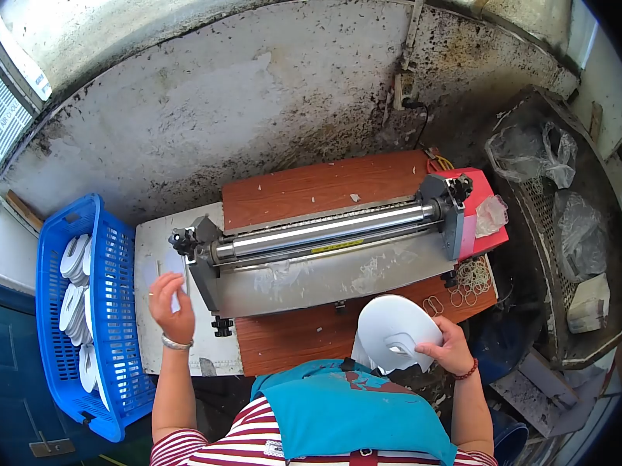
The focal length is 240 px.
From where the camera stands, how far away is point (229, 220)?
71.5 cm

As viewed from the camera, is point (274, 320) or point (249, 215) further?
point (249, 215)

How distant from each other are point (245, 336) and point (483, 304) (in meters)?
0.73

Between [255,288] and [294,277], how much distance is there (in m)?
0.08

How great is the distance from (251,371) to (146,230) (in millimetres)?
609

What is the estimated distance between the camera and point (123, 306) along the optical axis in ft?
1.92

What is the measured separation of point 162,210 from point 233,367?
0.77 metres

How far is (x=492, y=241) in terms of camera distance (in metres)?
0.47

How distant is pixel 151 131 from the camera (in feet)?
1.80

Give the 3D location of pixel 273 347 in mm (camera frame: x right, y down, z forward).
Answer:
(-97, 314, 595)

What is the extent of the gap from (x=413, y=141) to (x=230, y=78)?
779mm

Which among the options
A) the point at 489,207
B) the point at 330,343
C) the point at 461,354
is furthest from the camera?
the point at 330,343

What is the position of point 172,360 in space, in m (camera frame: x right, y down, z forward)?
(-0.229, 0.219, 0.310)

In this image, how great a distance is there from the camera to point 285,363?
57.5cm

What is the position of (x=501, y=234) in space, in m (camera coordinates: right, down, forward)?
(0.492, 0.007, 0.471)

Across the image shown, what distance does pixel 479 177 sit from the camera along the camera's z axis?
51.7 cm

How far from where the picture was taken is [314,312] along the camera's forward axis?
0.62 m

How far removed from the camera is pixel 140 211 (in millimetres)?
892

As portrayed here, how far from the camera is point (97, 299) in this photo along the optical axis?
1.452 feet

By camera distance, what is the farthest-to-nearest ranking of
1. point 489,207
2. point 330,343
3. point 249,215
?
point 249,215
point 330,343
point 489,207

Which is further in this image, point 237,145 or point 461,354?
point 237,145

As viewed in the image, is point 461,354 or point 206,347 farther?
point 206,347

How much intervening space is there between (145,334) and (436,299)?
0.92m
